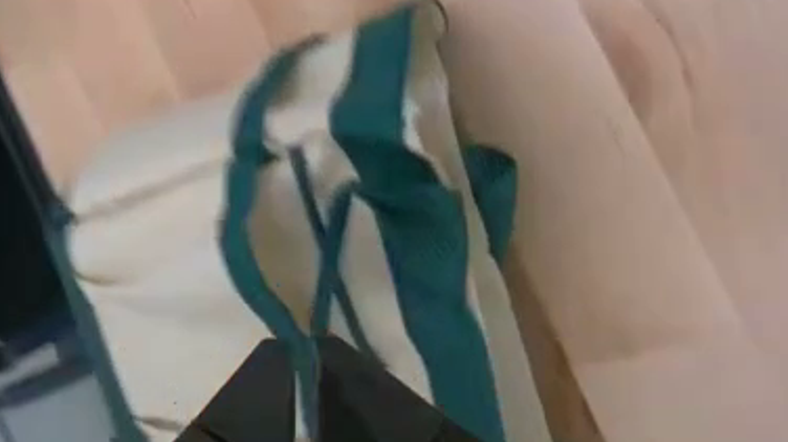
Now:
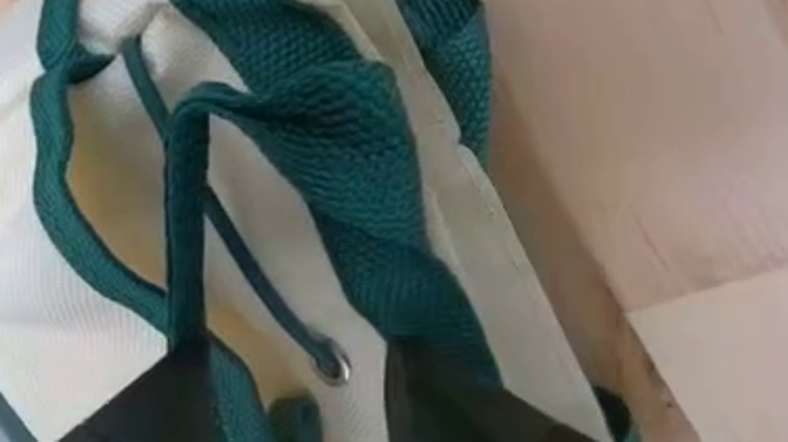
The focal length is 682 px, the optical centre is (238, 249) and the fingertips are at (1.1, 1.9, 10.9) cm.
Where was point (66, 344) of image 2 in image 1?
[185, 339]
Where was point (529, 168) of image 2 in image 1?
[520, 273]
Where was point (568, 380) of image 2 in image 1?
[535, 417]
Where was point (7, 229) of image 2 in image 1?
[172, 250]
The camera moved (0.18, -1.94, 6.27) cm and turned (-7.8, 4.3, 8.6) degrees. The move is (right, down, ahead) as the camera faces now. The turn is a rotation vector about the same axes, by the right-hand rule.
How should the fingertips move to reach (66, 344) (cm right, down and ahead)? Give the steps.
Same point in image 1: (185, 339)
Lens distortion: small
With the camera's turn undone = (185, 339) rotated by (7.8, -4.3, -8.6) degrees = (141, 257)
Disparity in y = 257 − 344 = -87 px
Pixels from centre = 257 − 249 = 8 px
Depth = (focal length × move down − pixels from centre × move ahead) / disparity = (682 × (-1.94) − 8 × 6.27) / (-87) = (-1323.08 − 50.16) / (-87) = -1373.24 / (-87) = 15.8 cm
Right of the camera = (x − centre x) × depth / focal length = (66 − 238) × 15.8 / 682 = -4.0 cm
Down from the camera = (y − centre y) × depth / focal length = (344 − 249) × 15.8 / 682 = 2.2 cm
Offset = (right, down, depth) − fingertips = (-4.0, 2.2, 15.8) − (1.1, 1.9, 10.9) = (-5.1, 0.3, 4.9) cm
Would closing now pinch that exact spot? no
